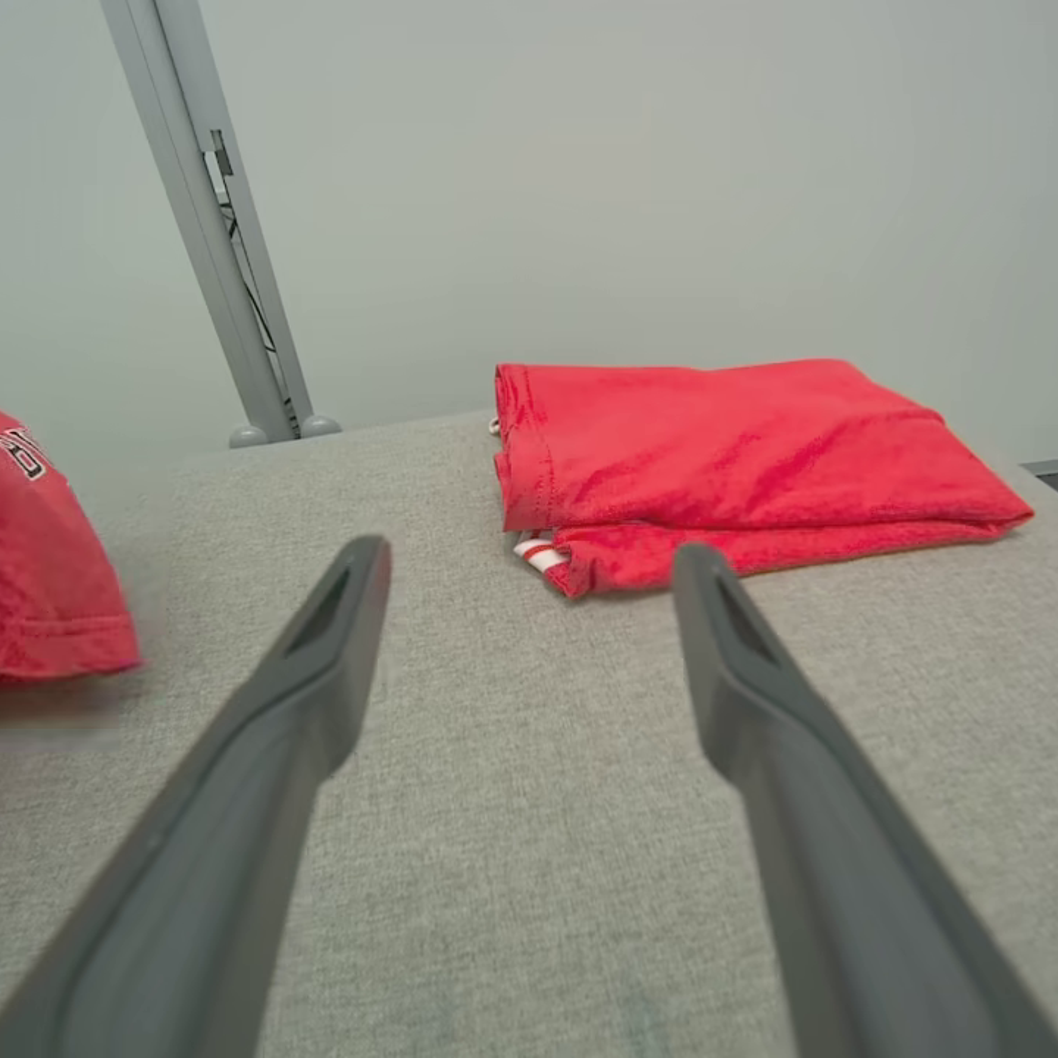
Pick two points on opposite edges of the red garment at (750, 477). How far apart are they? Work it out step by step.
Actual size ≈ 20.5 cm
Endpoints: (500, 481), (992, 474)
Size in the image = √((992 - 500)² + (481 - 474)²) = 492 px
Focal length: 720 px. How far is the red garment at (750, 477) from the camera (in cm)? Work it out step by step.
Depth = focal length × actual size / size in the image = 720 × 20.5 / 492 = 30.0 cm
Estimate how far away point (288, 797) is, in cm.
7.0
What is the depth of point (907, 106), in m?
0.590
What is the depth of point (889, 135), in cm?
60.3
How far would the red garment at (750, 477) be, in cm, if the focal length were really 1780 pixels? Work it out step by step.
Depth = focal length × actual size / size in the image = 1780 × 20.5 / 492 = 74.2 cm
